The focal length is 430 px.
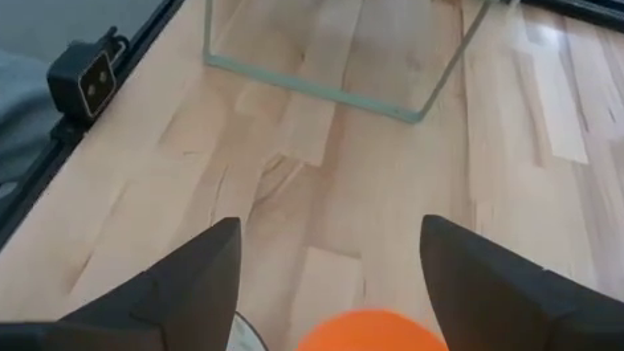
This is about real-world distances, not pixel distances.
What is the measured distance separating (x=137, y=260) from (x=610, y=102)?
56.8 cm

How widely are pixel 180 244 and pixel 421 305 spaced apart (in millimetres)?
185

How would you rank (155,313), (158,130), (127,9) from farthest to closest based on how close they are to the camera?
(127,9) > (158,130) > (155,313)

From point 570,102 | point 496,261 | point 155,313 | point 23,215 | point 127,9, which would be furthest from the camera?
point 127,9

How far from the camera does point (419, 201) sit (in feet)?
1.26

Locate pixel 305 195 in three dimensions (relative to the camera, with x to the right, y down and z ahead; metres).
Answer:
(-0.006, 0.017, 0.363)

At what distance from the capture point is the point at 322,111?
42.4cm

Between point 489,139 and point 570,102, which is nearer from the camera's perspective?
point 489,139

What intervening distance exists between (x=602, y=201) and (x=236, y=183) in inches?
14.12

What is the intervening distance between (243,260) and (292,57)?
0.24m

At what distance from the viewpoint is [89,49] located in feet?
1.09

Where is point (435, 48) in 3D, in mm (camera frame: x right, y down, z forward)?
(151, -157, 531)

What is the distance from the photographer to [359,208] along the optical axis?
36.7cm

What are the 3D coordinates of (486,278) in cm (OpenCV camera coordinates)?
(3.1, 1.8, 7.9)

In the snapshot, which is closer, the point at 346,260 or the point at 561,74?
the point at 346,260

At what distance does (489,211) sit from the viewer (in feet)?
1.30

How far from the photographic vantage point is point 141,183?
334 mm

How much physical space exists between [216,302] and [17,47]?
1858 mm

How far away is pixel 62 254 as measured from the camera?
0.951 feet

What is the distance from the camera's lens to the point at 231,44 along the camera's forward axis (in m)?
0.45

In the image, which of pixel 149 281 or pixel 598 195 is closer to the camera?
pixel 149 281

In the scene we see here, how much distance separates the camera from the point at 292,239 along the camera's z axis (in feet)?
1.10

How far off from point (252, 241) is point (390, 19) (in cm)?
36.4
